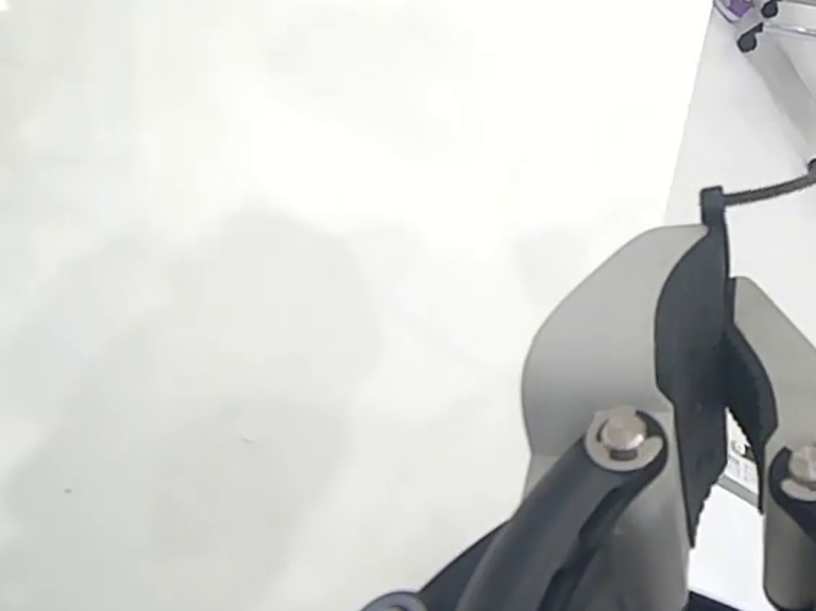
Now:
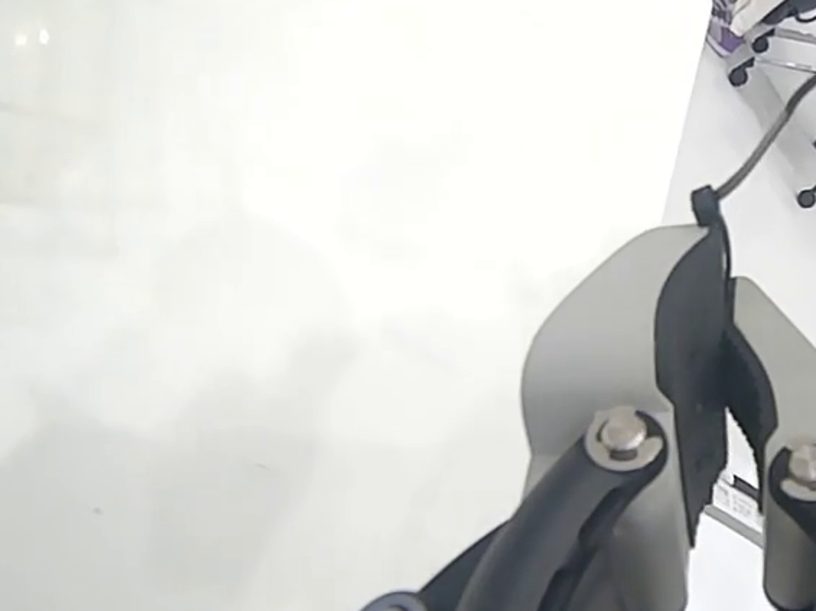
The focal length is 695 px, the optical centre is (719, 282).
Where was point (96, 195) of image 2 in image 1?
[60, 151]
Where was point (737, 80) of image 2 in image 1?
[746, 45]
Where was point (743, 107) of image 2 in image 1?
[752, 74]
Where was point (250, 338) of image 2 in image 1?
[233, 305]
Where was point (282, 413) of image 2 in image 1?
[269, 385]
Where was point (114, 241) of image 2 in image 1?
[82, 201]
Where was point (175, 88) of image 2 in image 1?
[147, 36]
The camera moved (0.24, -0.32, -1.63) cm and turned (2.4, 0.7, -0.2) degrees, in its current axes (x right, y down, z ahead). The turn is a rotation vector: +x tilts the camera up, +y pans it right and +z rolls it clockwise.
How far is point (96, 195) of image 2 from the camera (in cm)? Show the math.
Same point in image 1: (60, 151)
Lens distortion: too large to triangulate
Estimated depth ≈ 18.2 cm
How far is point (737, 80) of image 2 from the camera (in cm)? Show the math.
Same point in image 1: (746, 45)
Lens distortion: small
Without the rotation = (746, 45) rotated by (-2.4, -0.7, 0.2) degrees = (738, 77)
Disparity in y = 77 − 80 = -3 px, too small to triangulate
Estimated depth ≈ 242.8 cm
